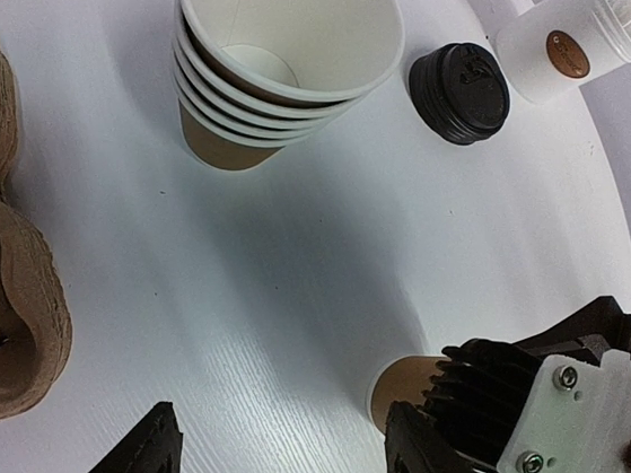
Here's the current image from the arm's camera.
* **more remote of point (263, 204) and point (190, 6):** point (263, 204)
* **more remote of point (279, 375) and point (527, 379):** point (279, 375)
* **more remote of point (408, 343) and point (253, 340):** point (408, 343)
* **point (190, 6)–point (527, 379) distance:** 148 mm
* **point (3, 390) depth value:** 123 mm
